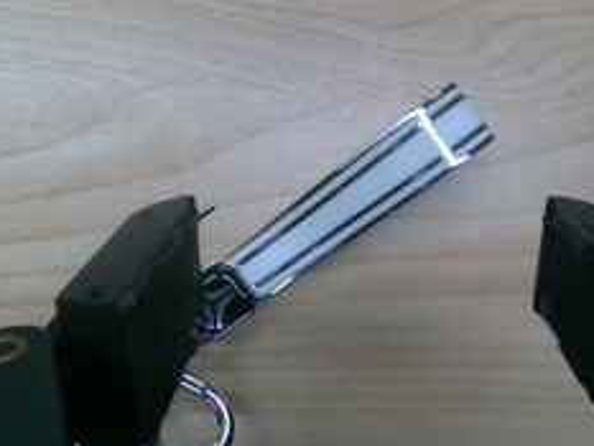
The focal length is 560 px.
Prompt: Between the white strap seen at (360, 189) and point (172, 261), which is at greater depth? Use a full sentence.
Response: Checking the white strap seen at (360, 189) against point (172, 261), the farther from the camera turns out to be the white strap seen at (360, 189).

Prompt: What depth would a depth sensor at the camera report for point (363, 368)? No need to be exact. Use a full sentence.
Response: The photo places point (363, 368) at a depth of 0.15 m.

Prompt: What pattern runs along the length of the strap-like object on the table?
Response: Dark lengthwise stripes

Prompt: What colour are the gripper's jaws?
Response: Black

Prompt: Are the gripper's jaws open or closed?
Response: Open

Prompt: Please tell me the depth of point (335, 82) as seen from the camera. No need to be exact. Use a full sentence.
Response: The range from the camera to point (335, 82) is 0.15 m.

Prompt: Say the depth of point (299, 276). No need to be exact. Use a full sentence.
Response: The distance from the camera to point (299, 276) is 0.15 m.

